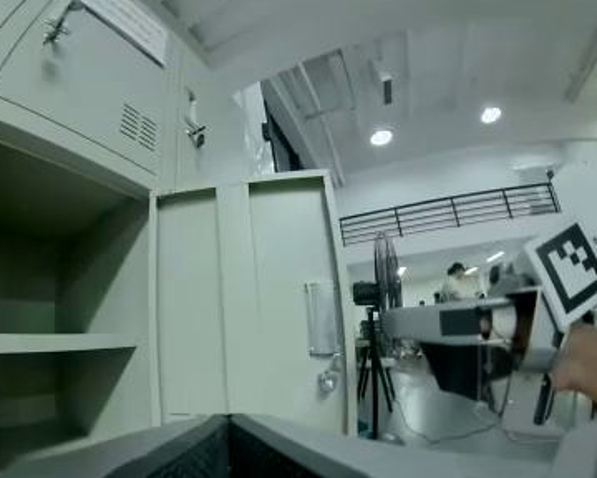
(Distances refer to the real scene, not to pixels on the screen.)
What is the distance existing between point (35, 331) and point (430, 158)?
270.85 inches

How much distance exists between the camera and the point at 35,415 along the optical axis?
254mm

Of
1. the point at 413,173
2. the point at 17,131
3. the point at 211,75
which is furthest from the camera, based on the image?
the point at 413,173

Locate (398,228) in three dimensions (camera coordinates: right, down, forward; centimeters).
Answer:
(224.6, -27.5, 581.7)

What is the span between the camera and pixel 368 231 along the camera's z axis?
242.75 inches

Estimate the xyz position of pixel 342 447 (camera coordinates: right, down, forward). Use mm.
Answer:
(19, 67, 69)

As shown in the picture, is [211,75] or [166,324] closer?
[166,324]

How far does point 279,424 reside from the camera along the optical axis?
0.086 metres

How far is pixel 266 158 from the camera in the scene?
235.4 cm

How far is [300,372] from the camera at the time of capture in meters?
0.277

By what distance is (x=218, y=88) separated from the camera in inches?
25.30

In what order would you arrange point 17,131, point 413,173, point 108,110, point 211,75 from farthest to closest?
point 413,173, point 211,75, point 108,110, point 17,131

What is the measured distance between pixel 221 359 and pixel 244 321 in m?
0.057

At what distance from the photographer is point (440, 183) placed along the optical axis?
18.295 feet

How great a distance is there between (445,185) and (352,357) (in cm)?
624.8

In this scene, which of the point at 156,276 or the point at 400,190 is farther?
the point at 400,190

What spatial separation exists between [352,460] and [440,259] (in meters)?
5.960

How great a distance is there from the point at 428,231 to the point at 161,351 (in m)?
5.921

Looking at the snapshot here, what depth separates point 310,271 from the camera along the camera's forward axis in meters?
0.316

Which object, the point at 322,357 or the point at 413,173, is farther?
the point at 413,173

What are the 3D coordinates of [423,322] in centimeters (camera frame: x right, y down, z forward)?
(9.9, 6.0, 18.8)

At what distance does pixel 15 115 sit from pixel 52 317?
0.495 meters

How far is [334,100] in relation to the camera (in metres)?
4.673
